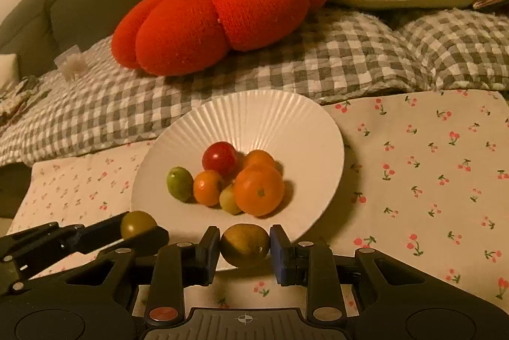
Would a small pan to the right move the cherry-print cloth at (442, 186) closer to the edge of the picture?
No.
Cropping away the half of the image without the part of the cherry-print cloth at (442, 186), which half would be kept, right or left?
Right.
